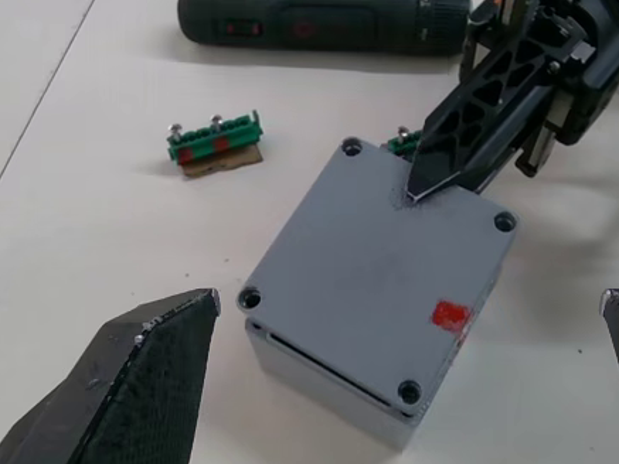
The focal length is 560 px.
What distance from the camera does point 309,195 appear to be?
20.0 centimetres

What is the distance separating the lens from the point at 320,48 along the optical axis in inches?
13.39

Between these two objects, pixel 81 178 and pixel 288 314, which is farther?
pixel 81 178

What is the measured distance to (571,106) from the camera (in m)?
0.20

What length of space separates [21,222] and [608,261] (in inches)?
11.40

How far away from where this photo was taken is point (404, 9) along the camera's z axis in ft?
1.04

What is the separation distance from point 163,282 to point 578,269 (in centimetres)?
19.6

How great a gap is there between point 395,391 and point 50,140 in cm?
24.9

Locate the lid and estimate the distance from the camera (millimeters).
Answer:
(371, 258), 186 millimeters

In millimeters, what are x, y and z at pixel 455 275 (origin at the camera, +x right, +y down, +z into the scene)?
(48, 14, 179)

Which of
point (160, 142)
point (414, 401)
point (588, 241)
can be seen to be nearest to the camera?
point (414, 401)

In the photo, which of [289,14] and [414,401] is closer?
[414,401]

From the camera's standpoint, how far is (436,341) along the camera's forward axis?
17.0cm

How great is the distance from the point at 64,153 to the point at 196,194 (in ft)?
0.27

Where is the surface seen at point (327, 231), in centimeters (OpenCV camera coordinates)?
(0.7, 0.0, 19.3)

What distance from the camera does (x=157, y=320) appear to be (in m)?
0.08

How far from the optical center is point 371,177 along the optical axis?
19.9 cm

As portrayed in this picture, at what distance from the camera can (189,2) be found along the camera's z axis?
32.8cm
